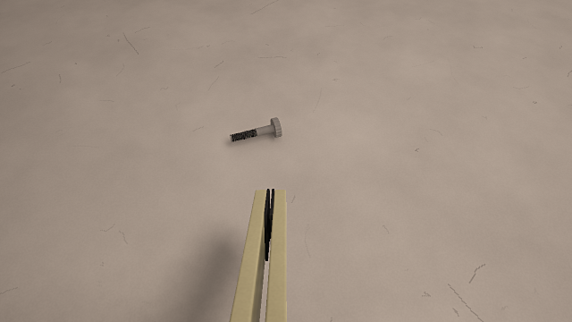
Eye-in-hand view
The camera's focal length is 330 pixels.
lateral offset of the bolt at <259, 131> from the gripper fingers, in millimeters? 10 millimeters left.
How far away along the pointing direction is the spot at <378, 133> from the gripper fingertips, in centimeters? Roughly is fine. 9 centimeters.
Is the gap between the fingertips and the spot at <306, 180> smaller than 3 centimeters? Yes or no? No.
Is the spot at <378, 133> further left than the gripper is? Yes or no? No.
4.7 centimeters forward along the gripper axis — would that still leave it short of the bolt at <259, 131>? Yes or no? Yes.
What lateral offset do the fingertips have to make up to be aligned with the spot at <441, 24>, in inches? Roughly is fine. 6 inches right.
